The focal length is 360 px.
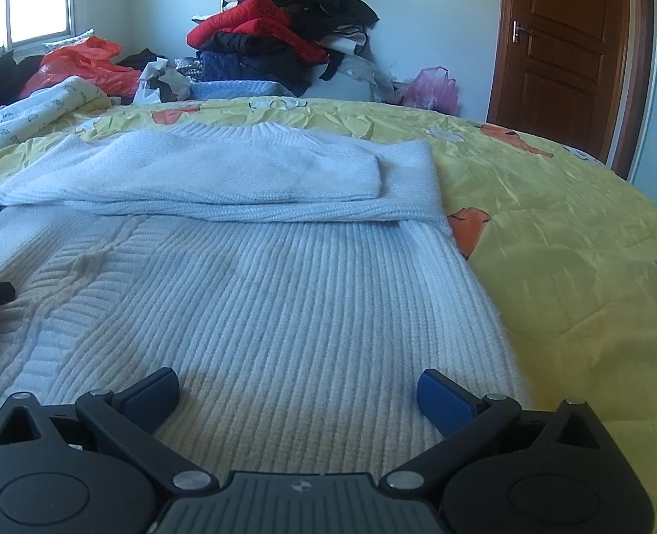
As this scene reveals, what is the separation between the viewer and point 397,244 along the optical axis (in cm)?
23.2

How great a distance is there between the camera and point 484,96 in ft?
6.393

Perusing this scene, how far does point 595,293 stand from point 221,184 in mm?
283

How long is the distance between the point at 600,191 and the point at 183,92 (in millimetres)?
915

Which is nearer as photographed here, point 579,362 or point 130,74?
point 579,362

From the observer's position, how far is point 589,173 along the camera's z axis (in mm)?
431

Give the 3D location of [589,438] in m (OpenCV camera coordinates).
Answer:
(0.064, 0.039, 0.063)

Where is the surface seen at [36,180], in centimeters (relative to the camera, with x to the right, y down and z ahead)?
(-29.0, -9.3, 27.3)

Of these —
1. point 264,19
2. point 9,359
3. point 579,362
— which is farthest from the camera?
point 264,19

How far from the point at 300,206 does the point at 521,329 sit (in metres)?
0.157

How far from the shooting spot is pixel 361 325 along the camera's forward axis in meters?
0.169

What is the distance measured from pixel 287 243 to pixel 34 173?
31.5cm

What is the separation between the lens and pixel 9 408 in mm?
58

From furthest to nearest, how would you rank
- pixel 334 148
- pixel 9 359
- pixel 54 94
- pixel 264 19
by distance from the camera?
pixel 264 19 → pixel 54 94 → pixel 334 148 → pixel 9 359

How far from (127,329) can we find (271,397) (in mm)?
80

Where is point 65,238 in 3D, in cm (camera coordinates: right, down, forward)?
(-19.4, -2.4, 21.9)

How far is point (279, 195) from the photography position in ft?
0.815

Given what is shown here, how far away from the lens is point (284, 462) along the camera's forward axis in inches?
4.44

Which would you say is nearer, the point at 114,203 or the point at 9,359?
the point at 9,359

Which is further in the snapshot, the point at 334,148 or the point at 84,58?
the point at 84,58

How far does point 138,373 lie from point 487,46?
94.48 inches

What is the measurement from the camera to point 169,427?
0.117 metres

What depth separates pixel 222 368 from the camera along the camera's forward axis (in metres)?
0.143
